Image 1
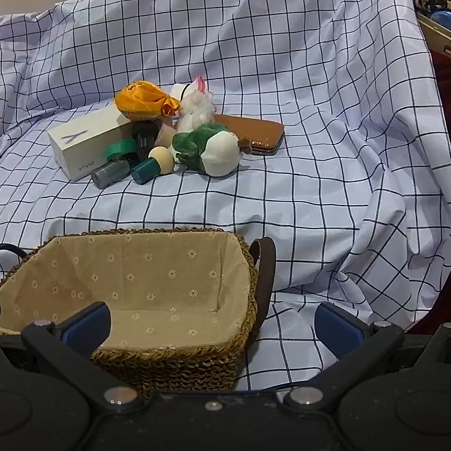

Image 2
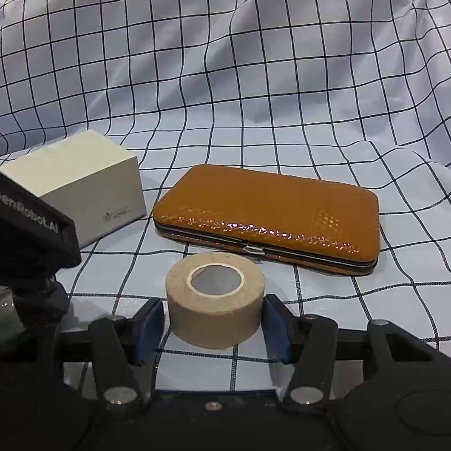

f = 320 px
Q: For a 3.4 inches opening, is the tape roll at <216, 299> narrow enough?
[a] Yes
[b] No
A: [a] Yes
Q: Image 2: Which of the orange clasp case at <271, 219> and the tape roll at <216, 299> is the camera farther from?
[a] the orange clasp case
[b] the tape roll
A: [a] the orange clasp case
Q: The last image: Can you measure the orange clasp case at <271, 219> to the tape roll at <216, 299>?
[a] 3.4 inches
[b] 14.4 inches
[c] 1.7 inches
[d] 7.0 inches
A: [a] 3.4 inches
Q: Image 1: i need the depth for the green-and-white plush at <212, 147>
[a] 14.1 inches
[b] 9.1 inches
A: [a] 14.1 inches
